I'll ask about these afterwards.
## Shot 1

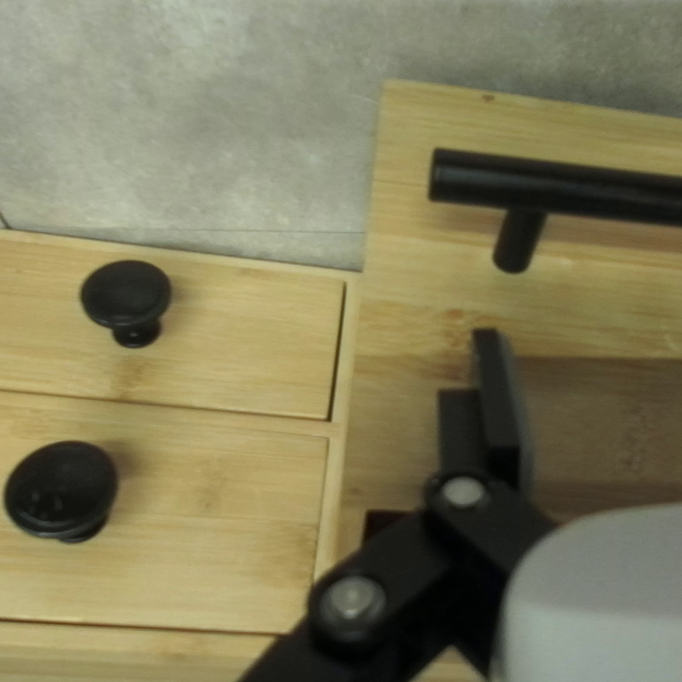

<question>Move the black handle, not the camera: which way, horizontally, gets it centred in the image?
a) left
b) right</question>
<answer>b</answer>
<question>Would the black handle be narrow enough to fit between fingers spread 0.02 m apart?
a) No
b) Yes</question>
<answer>a</answer>
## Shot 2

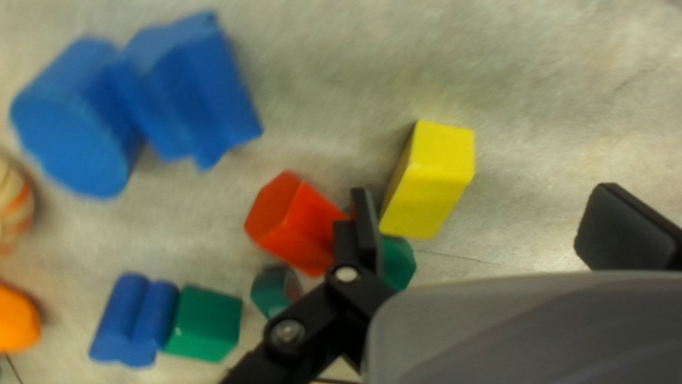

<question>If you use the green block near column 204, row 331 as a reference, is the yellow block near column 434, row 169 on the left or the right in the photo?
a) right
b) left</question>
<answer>a</answer>
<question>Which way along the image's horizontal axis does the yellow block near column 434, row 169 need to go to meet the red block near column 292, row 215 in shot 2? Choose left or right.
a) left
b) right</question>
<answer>a</answer>
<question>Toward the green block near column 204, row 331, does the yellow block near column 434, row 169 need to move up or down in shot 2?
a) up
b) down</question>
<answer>b</answer>
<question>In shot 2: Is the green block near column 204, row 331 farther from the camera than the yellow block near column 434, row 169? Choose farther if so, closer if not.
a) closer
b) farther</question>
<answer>b</answer>
